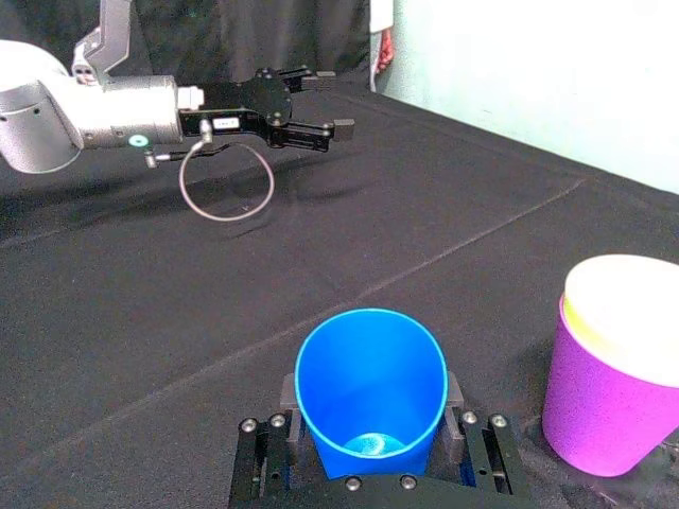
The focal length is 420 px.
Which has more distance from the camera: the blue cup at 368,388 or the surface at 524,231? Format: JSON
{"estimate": "surface at 524,231"}
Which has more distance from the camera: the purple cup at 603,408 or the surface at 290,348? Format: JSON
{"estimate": "surface at 290,348"}
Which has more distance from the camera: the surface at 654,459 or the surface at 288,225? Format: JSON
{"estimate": "surface at 288,225"}
